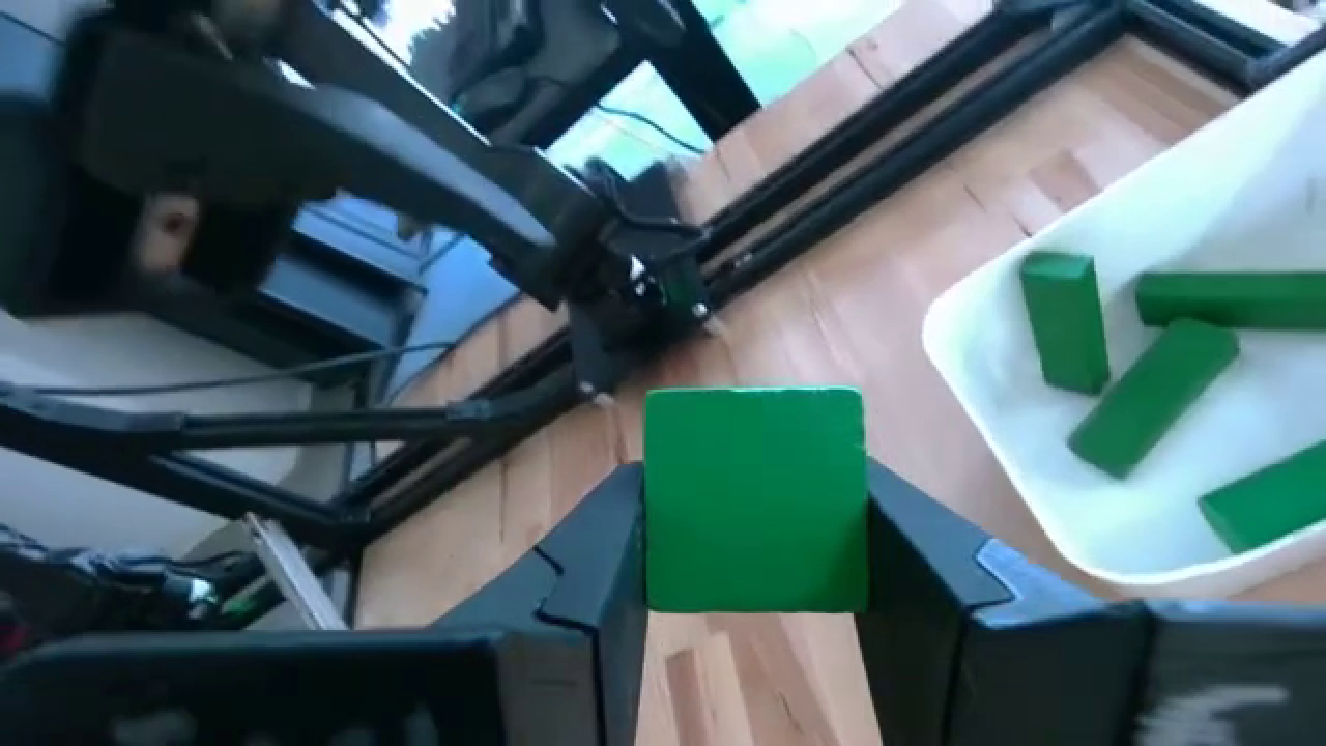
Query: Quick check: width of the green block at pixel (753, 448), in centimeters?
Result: 3.0 centimeters
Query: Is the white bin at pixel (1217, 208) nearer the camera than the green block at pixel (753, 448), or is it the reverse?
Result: The green block
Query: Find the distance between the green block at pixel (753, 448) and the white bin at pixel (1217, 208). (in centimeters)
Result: 31.5 centimeters
